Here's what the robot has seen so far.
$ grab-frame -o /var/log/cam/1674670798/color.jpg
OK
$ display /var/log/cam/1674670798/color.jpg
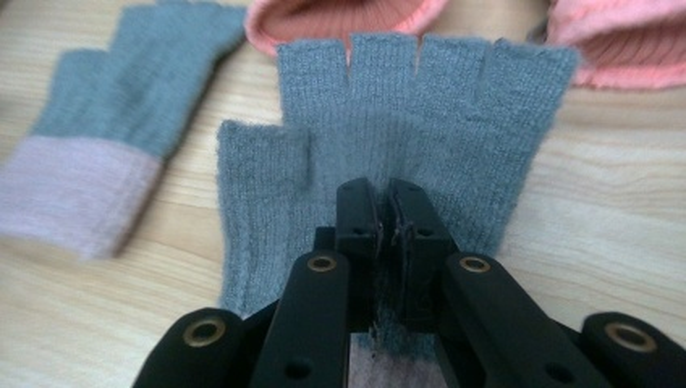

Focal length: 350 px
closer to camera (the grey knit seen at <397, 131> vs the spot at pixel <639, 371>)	spot at pixel <639, 371>
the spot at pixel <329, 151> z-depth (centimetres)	10.2
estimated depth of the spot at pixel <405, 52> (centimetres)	10.8
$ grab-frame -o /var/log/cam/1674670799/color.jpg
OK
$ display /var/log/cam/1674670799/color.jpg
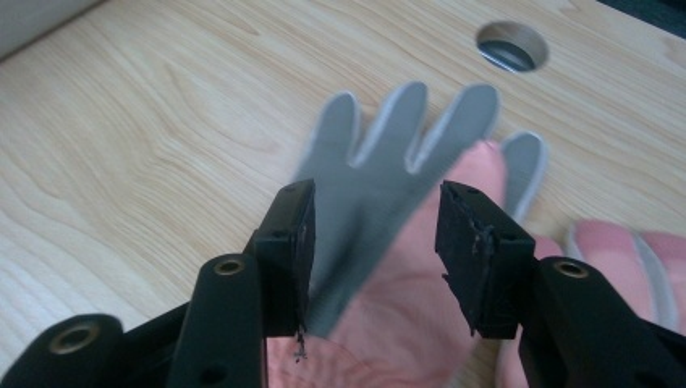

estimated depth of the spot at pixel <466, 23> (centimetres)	25.0
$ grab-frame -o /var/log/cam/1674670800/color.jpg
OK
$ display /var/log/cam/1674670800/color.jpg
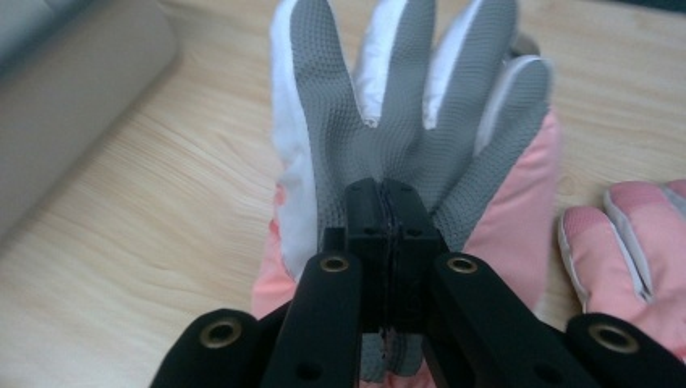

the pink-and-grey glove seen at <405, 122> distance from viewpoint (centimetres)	13.8
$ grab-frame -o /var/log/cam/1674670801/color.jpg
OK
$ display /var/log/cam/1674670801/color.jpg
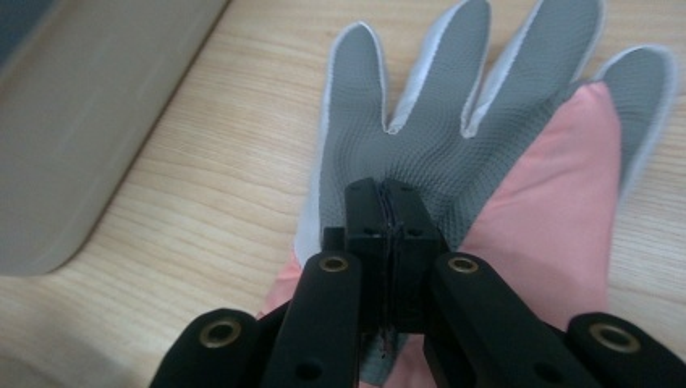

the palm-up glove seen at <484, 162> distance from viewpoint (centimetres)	13.0
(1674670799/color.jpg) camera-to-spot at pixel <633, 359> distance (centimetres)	4.8
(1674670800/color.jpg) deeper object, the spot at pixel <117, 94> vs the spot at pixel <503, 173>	spot at pixel <117, 94>
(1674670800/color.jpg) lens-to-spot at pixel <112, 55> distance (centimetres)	23.9
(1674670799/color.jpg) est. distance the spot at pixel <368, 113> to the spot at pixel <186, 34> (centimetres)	13.7
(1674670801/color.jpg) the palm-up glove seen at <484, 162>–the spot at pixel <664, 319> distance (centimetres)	7.6
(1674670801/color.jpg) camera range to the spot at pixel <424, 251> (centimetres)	7.8
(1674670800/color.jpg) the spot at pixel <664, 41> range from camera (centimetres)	26.6
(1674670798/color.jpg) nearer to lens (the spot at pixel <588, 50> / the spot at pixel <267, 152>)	spot at pixel <267, 152>
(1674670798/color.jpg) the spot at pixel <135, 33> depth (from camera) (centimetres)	20.7
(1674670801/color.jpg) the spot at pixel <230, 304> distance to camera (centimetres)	15.2
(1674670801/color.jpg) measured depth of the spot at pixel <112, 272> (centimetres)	17.2
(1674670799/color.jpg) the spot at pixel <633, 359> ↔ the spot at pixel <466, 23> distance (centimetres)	25.3
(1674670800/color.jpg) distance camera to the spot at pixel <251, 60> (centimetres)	29.3
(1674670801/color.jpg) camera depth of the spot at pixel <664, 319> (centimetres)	11.5
